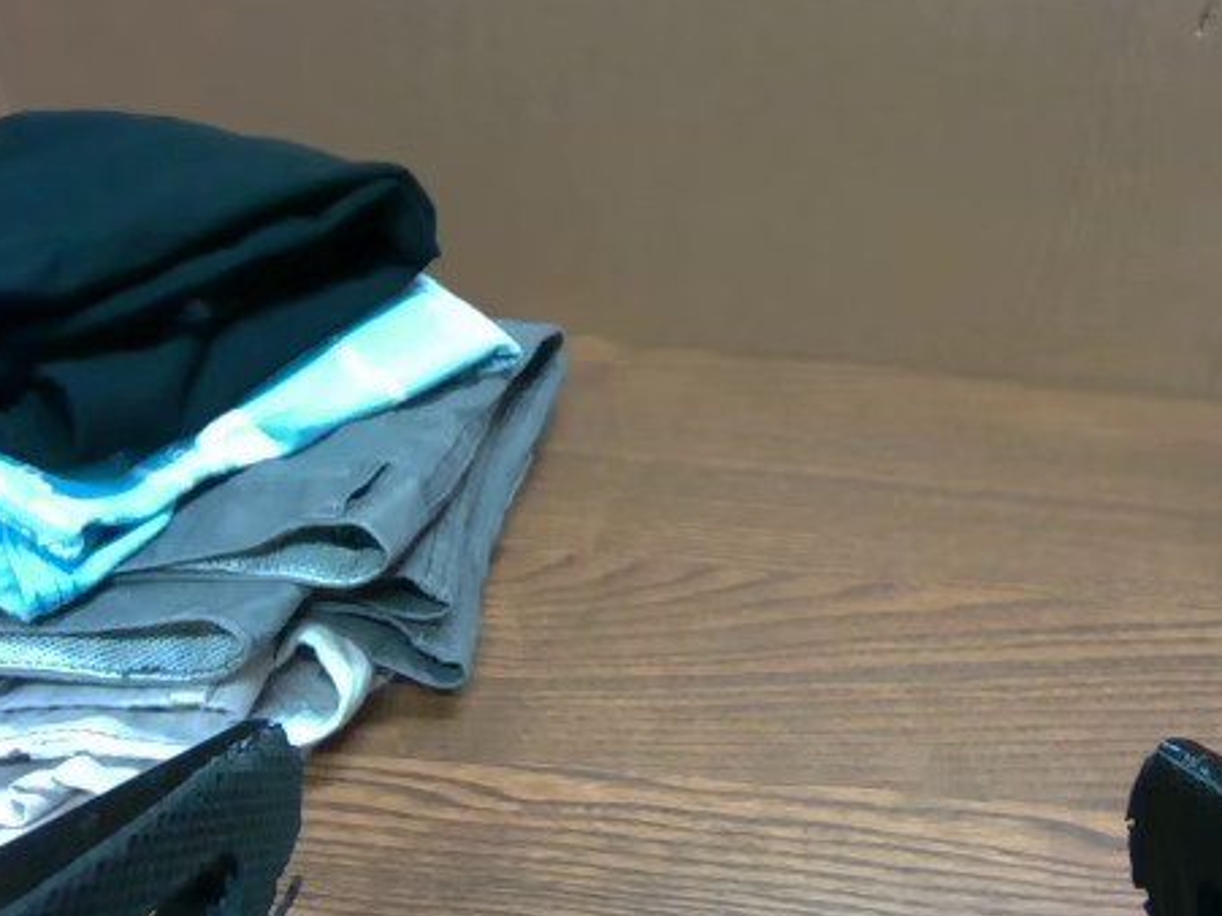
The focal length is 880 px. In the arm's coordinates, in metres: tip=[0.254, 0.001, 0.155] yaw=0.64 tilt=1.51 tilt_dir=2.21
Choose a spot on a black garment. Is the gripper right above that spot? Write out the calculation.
Black garment: at (109, 256)
Spot straight below the gripper: below the image
Offset right in the image ≈ -0.197 m
Offset up in the image ≈ 0.211 m
Image right, in the arm's axes = (cos(yaw), sin(yaw)) = (cos(0.64), sin(0.64)) = (0.802, 0.597)
Image up, in the arm's axes = (-sin(yaw), cos(yaw)) = (-0.597, 0.802)
Move = offset right · image right + offset up · image up = -0.197 · (0.802, 0.597) + 0.211 · (-0.597, 0.802) = (-0.284, 0.052) m
Target = tip + move = (0.254, 0.001) + (-0.284, 0.052) = (-0.030, 0.053) m
Length of the move = √((-0.284)² + 0.052²) = 0.289 m
Lined up (within 0.02 m)? 0.289 ≥ 0.02, so no
